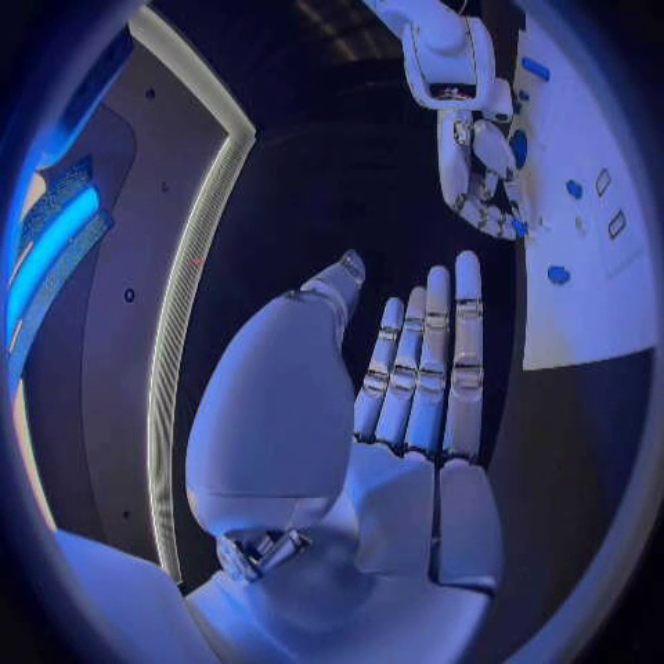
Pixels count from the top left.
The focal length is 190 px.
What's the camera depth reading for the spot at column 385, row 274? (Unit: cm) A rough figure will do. 67
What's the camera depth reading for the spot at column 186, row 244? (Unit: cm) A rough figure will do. 110
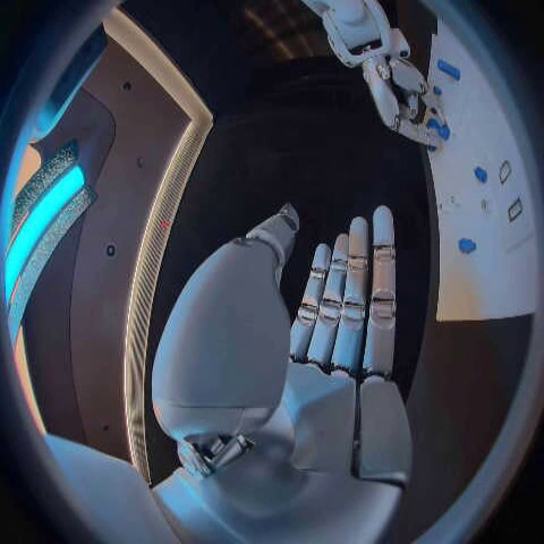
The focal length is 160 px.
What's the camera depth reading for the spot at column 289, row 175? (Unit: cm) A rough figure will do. 81
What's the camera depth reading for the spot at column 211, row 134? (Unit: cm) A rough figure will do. 136
